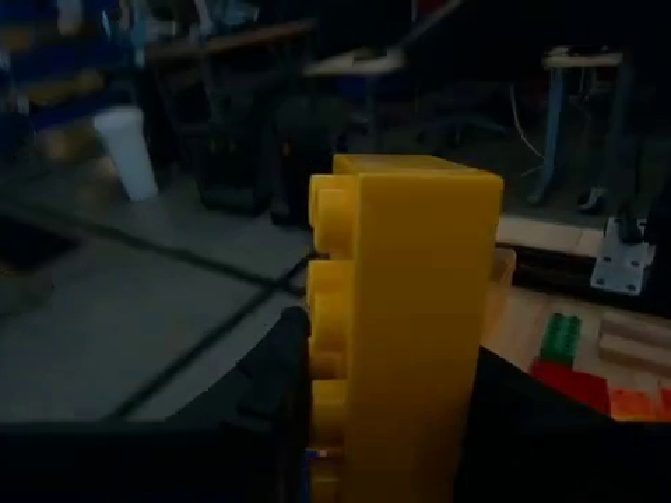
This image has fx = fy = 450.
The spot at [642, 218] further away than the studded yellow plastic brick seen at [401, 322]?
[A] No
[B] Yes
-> [B]
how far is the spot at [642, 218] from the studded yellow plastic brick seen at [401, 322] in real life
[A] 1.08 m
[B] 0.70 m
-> [B]
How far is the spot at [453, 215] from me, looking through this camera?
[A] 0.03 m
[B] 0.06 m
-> [B]
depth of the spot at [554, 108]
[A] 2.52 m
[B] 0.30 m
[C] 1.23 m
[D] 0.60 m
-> [A]
